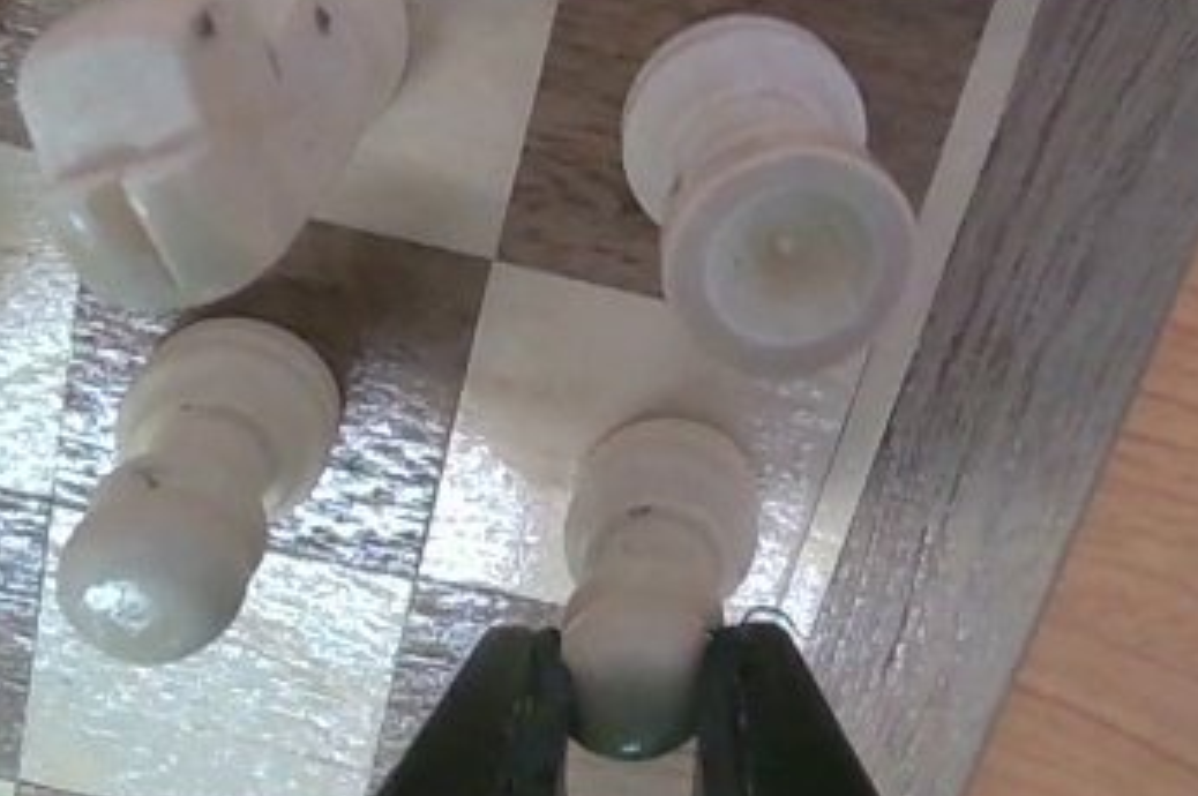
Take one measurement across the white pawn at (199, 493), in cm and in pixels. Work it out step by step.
Physical size ≈ 1.1 cm
Endpoints: (123, 456), (269, 528)
Apparent size = √((269 - 123)² + (528 - 456)²) = 163 px
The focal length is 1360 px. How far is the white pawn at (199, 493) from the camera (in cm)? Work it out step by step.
Depth = focal length · physical size / apparent size = 1360 · 1.1 / 163 = 9.2 cm
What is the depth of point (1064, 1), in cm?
9.9
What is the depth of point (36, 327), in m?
0.106
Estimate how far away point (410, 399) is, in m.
0.109
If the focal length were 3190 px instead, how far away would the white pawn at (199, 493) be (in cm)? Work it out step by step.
Depth = focal length · physical size / apparent size = 3190 · 1.1 / 163 = 21.5 cm
